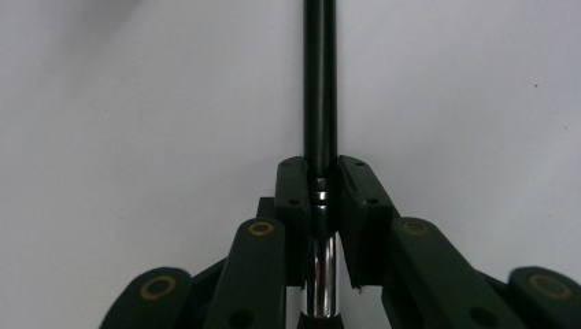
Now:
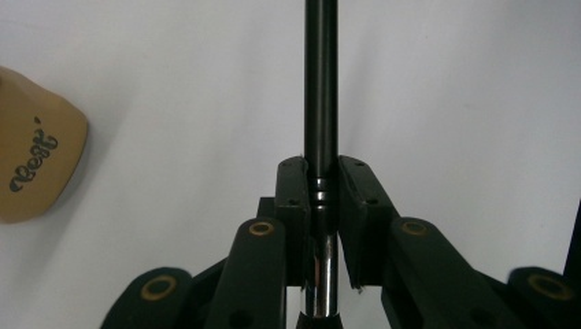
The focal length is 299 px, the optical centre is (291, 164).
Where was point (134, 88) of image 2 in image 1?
out of view
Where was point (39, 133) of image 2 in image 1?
out of view
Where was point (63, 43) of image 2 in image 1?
out of view
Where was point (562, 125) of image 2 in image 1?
out of view
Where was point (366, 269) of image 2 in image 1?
on the gripper
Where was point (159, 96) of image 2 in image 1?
out of view
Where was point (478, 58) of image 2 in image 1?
out of view
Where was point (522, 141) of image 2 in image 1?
out of view
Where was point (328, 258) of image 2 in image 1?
on the gripper
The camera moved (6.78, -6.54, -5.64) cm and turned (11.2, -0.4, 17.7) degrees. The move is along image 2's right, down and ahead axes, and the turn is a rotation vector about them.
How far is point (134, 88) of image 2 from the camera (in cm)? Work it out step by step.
In image 1: out of view, so can't triangulate
Estimated depth ≈ 19.6 cm
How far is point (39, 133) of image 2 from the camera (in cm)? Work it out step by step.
In image 1: out of view, so can't triangulate
Estimated depth ≈ 15.3 cm
